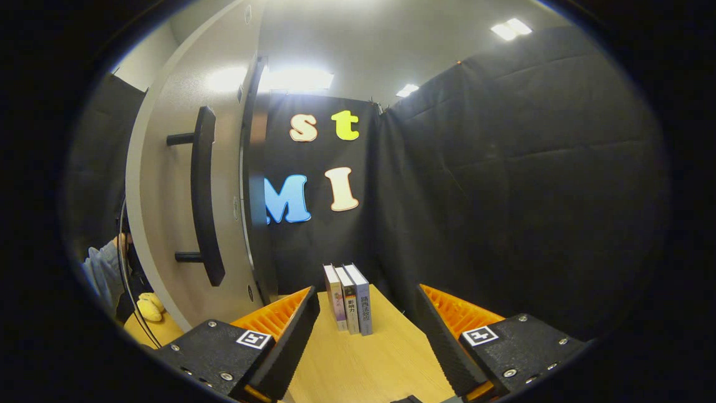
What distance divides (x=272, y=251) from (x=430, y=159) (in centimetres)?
96.8

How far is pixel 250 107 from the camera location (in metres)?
0.354

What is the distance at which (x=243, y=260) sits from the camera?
0.341m

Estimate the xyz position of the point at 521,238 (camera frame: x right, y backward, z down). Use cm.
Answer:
(55.7, -49.5, 14.7)

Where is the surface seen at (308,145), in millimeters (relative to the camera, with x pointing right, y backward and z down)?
(-293, -1107, -373)

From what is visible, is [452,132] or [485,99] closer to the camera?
[485,99]

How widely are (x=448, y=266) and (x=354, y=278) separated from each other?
1.595 ft

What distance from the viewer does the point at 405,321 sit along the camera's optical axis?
1.802 ft

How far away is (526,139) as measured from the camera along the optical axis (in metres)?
0.455

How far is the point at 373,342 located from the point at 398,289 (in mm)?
537

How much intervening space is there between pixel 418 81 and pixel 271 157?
8.341ft

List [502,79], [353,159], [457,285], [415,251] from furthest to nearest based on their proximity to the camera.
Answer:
[353,159] > [415,251] > [457,285] > [502,79]

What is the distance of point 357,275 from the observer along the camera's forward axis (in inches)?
21.14

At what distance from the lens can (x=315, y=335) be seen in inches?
19.82

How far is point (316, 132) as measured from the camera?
44.76 inches

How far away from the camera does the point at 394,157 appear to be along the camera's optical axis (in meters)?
1.115

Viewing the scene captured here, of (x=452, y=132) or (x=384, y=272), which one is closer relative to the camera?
(x=452, y=132)

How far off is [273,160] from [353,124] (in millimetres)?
603

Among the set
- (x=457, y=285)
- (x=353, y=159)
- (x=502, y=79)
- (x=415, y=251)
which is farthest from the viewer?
(x=353, y=159)

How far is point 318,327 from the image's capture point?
0.547 meters

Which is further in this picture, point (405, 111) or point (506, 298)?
point (405, 111)

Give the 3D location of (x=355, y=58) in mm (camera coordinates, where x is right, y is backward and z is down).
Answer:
(-47, -1830, -1995)

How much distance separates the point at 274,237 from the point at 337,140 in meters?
0.749
